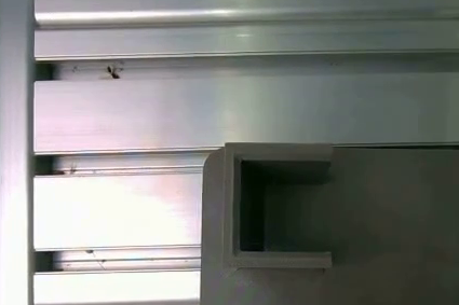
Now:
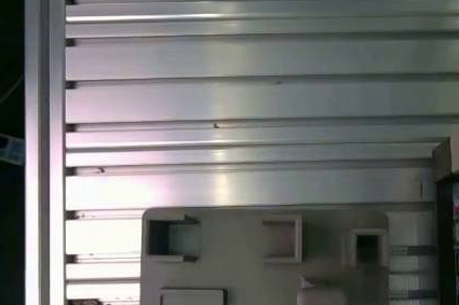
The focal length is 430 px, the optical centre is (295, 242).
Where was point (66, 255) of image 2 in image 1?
[34, 254]
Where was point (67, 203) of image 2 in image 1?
[37, 139]
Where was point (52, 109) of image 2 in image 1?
out of view
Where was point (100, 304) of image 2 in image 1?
out of view
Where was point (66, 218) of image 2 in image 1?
[34, 172]
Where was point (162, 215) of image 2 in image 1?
[269, 149]
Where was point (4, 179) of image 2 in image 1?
out of view
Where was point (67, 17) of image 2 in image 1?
out of view
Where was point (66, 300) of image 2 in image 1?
out of view
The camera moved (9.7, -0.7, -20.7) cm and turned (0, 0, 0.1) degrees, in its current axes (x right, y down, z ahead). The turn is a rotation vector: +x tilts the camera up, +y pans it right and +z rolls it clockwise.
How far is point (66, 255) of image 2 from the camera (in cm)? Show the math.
In image 1: (34, 254)
Lens distortion: small
With the camera's turn undone = (34, 254) rotated by (0, 0, -0.1) degrees = (34, 254)
Disparity in x = 34 - 66 = -32 px
Pixels from centre = 34 - 295 = -261 px
Depth = (focal length * move right - pixels from centre * move ahead) / disparity = (430 * 9.7 - (-261) * (-20.7)) / (-32) = (4171 - 5402.7) / (-32) = -1231.7 / (-32) = 38.5 cm
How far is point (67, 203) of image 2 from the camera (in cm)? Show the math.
In image 1: (37, 139)
Lens distortion: small
With the camera's turn undone = (37, 139) rotated by (0, 0, -0.1) degrees = (37, 139)
Disparity in y = 139 - 203 = -64 px
Pixels from centre = 139 - 242 = -103 px
Depth = (focal length * move down - pixels from centre * move ahead) / disparity = (430 * (-0.7) - (-103) * (-20.7)) / (-64) = (-301 - 2132.1) / (-64) = -2433.1 / (-64) = 38.0 cm
